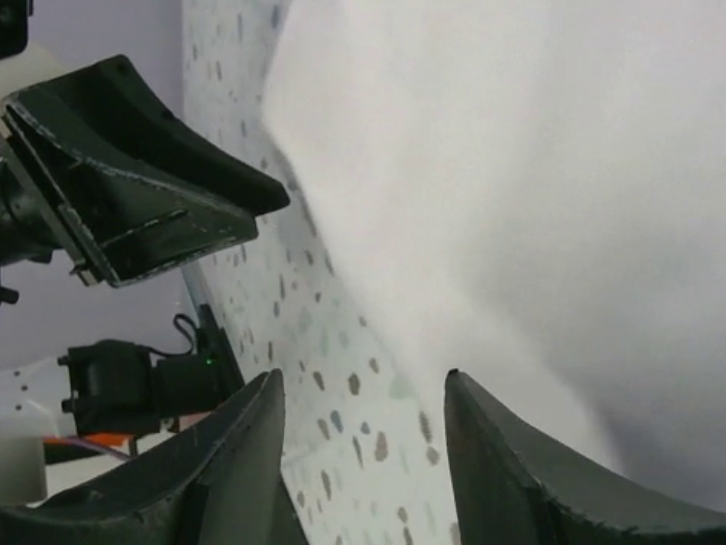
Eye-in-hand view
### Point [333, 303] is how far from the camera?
I'd say 336 mm.

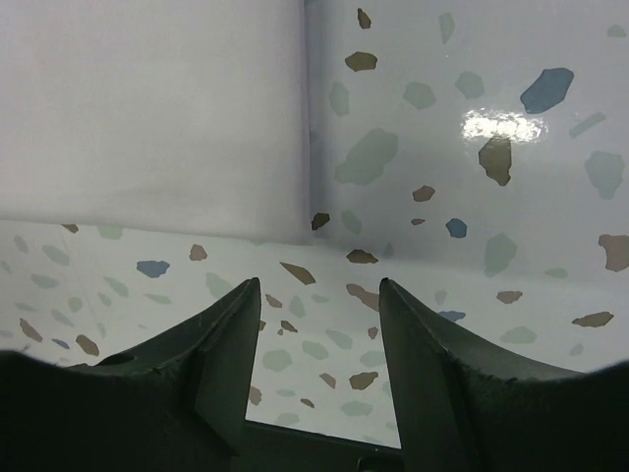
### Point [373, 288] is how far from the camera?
I'd say 179 mm.

